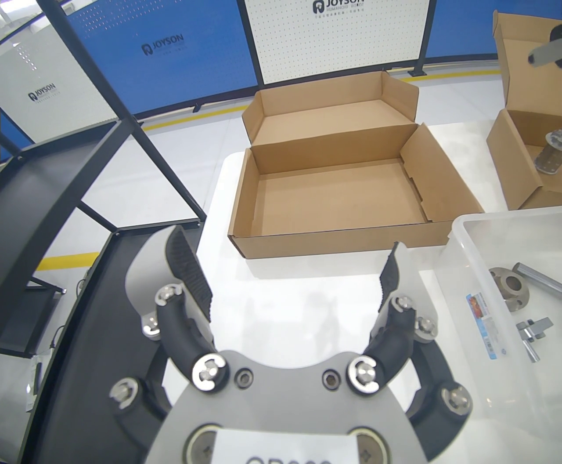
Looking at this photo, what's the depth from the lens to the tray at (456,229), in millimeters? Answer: The range from the camera to the tray at (456,229) is 210 millimetres.
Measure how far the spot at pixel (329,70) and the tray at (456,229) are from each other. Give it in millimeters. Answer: The straight-line distance between the spot at pixel (329,70) and the tray at (456,229) is 2098 millimetres.
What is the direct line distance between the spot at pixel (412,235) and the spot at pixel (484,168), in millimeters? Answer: The distance of the spot at pixel (412,235) from the spot at pixel (484,168) is about 247 millimetres.
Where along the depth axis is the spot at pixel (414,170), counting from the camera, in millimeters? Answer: The estimated depth of the spot at pixel (414,170) from the camera is 364 millimetres.
